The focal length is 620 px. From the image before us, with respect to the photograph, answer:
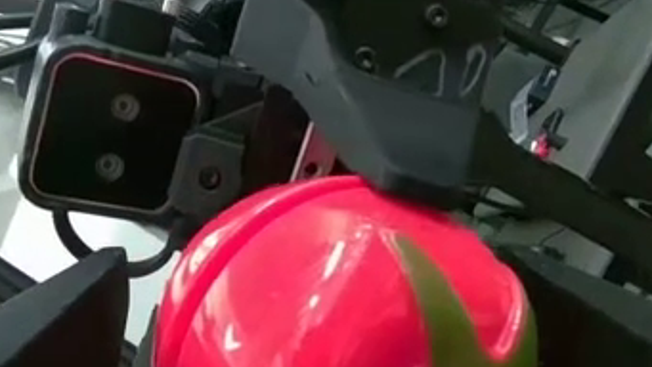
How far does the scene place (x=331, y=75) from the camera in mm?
116

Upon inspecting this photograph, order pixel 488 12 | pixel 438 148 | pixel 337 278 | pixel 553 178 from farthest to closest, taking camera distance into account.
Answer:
pixel 553 178
pixel 488 12
pixel 438 148
pixel 337 278

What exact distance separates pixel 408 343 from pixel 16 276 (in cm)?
63.7

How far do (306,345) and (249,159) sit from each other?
8.9 cm

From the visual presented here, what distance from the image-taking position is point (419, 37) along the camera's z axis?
0.157 metres

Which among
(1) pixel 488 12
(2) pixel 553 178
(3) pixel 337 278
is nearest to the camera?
(3) pixel 337 278

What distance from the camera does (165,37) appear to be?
6.85 inches

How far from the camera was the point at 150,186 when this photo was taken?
0.172 metres

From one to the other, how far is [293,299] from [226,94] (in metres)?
0.106

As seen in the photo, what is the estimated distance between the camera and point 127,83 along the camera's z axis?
16.2 cm

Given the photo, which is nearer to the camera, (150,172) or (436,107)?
(436,107)

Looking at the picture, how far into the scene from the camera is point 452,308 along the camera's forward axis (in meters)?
0.077

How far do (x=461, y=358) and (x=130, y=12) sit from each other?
134 mm

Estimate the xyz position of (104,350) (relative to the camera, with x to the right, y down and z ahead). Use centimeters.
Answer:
(-3.4, 2.5, 9.1)

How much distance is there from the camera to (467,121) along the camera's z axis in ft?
0.331

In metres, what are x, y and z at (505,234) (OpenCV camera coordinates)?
(0.367, 0.104, 1.334)

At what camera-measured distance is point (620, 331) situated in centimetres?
7.8

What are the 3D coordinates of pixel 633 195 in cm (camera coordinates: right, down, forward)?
(46.4, 1.8, 99.6)

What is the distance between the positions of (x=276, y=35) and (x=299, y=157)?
1.16 inches

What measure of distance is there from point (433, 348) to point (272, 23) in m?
0.094

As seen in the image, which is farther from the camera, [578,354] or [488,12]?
[488,12]

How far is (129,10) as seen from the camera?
6.58 inches
